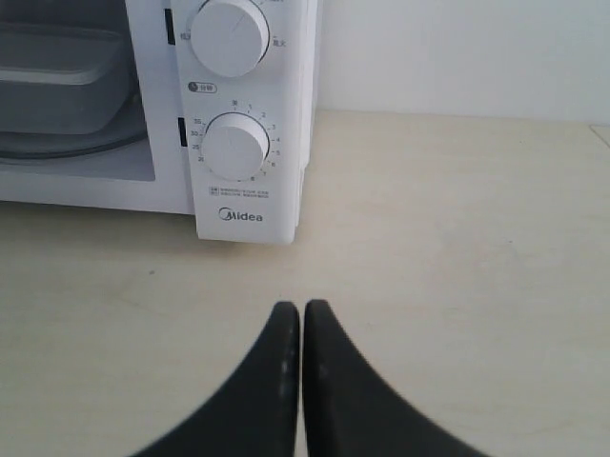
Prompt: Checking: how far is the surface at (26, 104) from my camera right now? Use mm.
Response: 435 mm

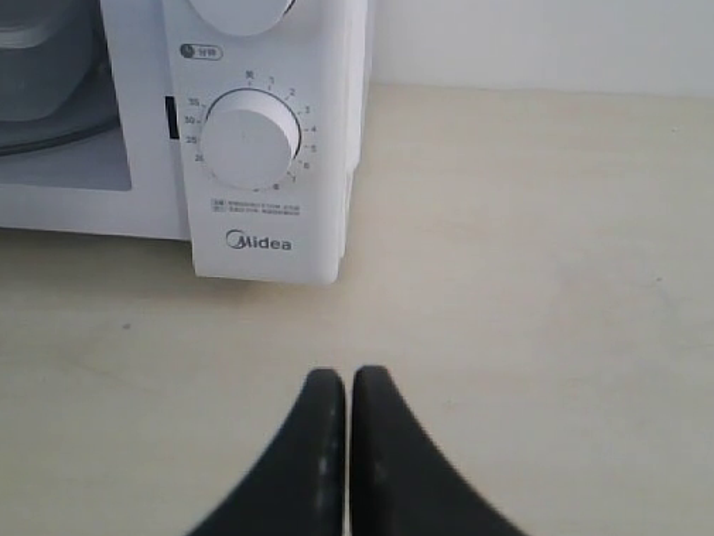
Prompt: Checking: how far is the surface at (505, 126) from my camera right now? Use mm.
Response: 606 mm

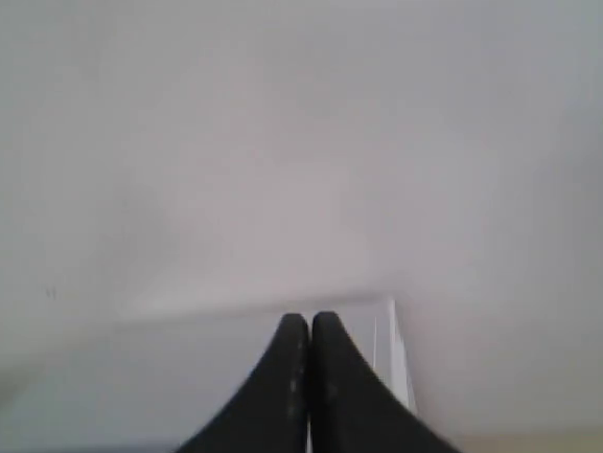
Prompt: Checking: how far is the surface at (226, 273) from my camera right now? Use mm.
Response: 664 mm

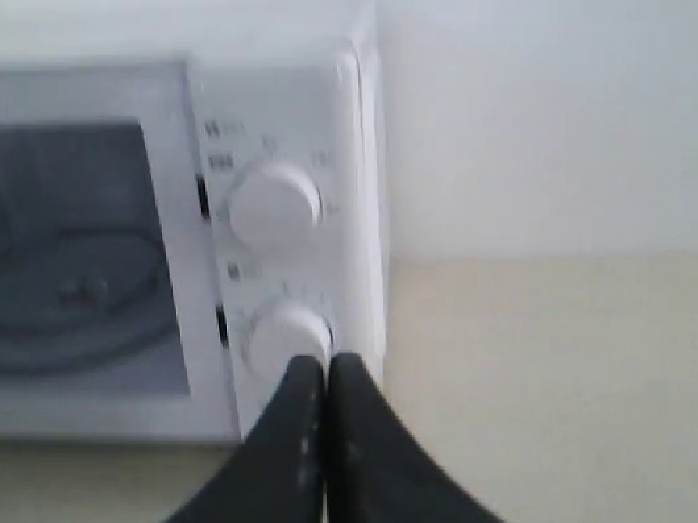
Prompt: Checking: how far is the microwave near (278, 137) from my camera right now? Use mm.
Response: 321 mm

